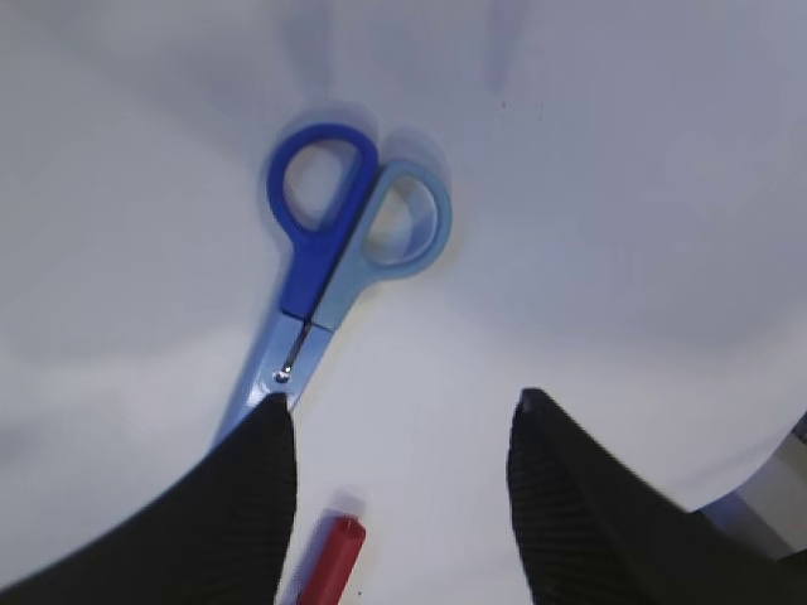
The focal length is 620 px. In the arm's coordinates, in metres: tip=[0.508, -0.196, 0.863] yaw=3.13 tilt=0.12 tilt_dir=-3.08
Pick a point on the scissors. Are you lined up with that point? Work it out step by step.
Scissors: at (322, 265)
Spot straight below the gripper: (369, 274)
Offset right in the picture ≈ -0.014 m
Offset up in the picture ≈ 0.004 m
Picture right, in the arm's axes = (cos(yaw), sin(yaw)) = (cos(3.13), sin(3.13)) = (-1.000, 0.012)
Picture up, in the arm's axes = (-sin(yaw), cos(yaw)) = (-0.012, -1.000)
Move = offset right × picture right + offset up × picture up = -0.014 × (-1.000, 0.012) + 0.004 × (-0.012, -1.000) = (0.014, -0.004) m
New position = tip + move = (0.508, -0.196) + (0.014, -0.004) = (0.522, -0.200) m
Distance to move = √(0.014² + (-0.004)²) = 0.015 m
Lined up (within 0.02 m)? 0.015 < 0.02, so yes
